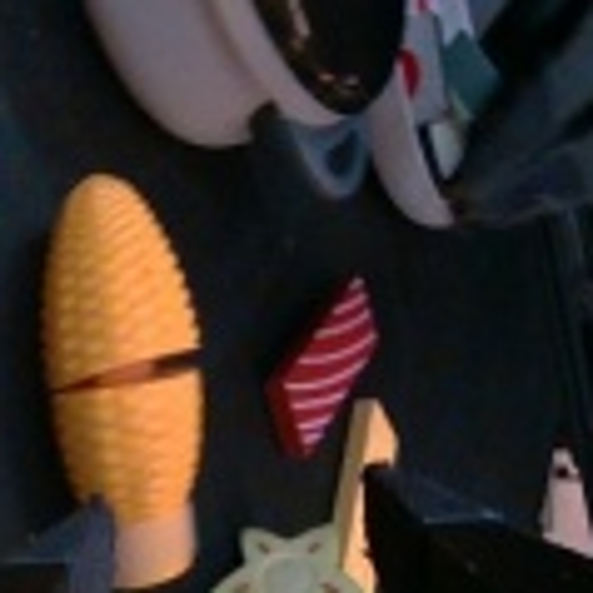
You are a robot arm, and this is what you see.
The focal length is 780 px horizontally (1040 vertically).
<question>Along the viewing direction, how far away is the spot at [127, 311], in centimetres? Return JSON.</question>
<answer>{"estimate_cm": 18.8}</answer>
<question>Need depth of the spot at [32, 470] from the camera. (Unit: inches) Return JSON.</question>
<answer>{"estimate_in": 7.8}</answer>
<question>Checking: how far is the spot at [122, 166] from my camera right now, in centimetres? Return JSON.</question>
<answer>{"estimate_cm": 24.2}</answer>
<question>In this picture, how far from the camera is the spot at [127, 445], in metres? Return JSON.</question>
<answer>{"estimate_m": 0.186}</answer>
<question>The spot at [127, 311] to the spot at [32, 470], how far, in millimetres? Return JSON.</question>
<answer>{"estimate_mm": 44}</answer>
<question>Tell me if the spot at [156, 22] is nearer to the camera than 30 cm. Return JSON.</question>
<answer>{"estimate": true}</answer>
